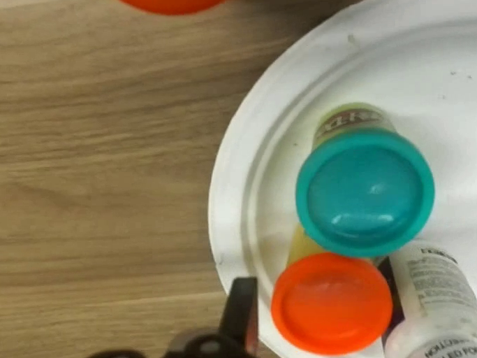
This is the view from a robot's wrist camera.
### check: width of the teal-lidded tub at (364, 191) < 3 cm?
no

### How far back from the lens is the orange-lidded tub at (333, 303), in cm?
21 cm

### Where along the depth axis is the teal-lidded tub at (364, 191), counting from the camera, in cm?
19 cm

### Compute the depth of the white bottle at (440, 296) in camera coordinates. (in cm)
22 cm

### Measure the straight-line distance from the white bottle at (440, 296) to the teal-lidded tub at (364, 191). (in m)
0.06 m

